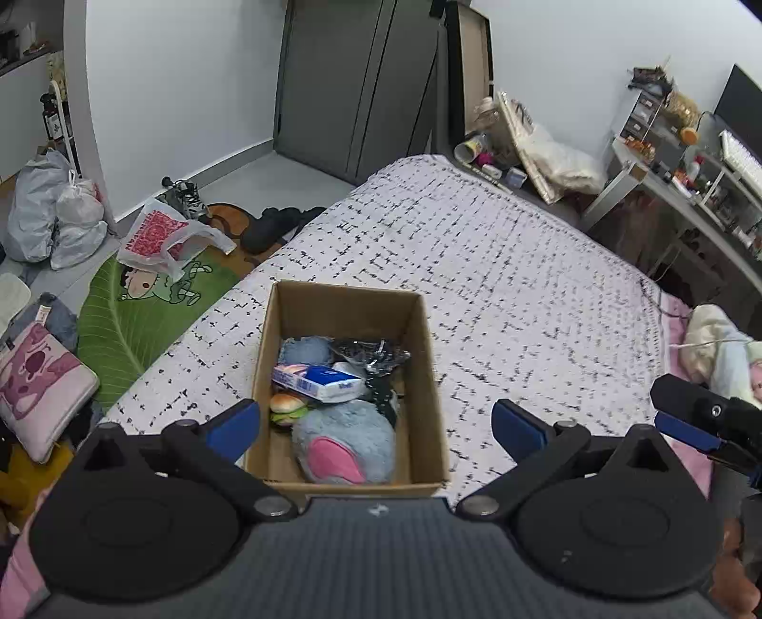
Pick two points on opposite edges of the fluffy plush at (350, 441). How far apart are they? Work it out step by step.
Actual size ~ 8.9 cm
Endpoints: (292, 441), (396, 441)
Apparent size = 396 - 292 = 104 px
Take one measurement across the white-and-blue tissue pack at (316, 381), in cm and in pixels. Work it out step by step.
Actual size ~ 8.6 cm
Endpoints: (274, 367), (360, 396)
Apparent size = sqrt((360 - 274)**2 + (396 - 367)**2) = 91 px
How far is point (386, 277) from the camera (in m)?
0.51
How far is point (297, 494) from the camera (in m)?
0.23
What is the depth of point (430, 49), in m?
1.00
